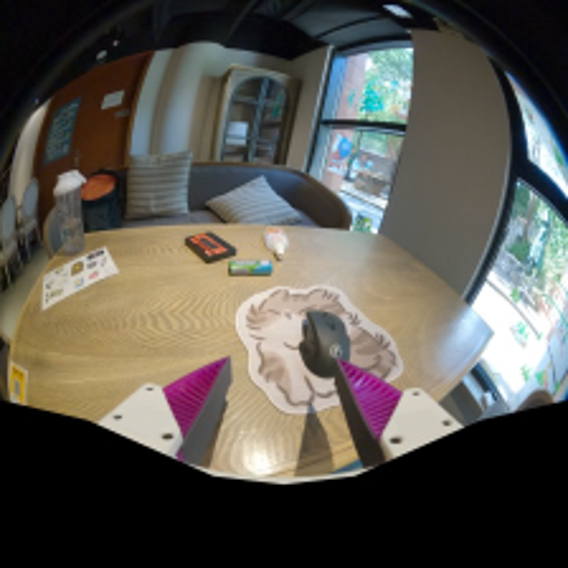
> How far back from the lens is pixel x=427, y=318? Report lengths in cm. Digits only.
43.2
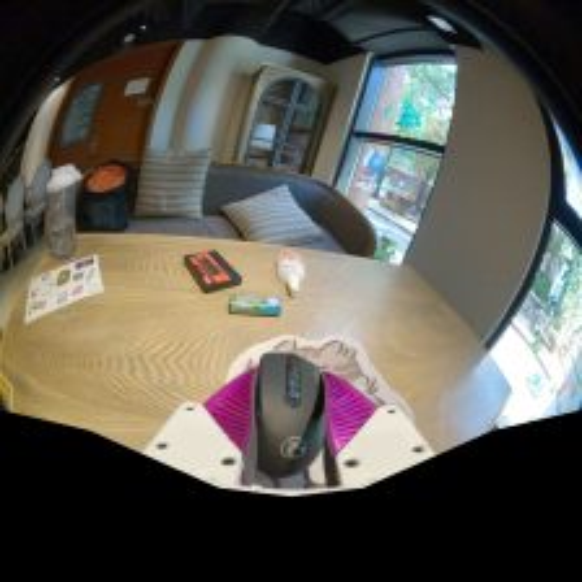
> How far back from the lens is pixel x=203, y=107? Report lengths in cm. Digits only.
163.9
